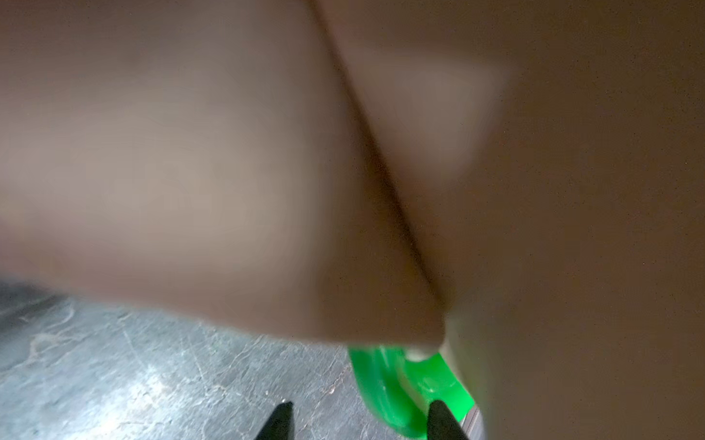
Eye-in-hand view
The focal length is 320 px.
Work out how far the point at (x=164, y=420) is from the camera's viewpoint. (in cm) Use a full sentence.
The point at (x=164, y=420) lies at roughly 13.3 centimeters from the camera.
Estimate, in the real 3D scene, the distance from the point at (x=164, y=420) to the point at (x=222, y=410). (in cm) Use a full sentence.
The direct distance between the point at (x=164, y=420) and the point at (x=222, y=410) works out to 2.6 centimeters.
Can you tell how far the point at (x=16, y=366) is from the camera, in cm? Use a full sentence.
The z-distance from the camera to the point at (x=16, y=366) is 10.0 centimeters.
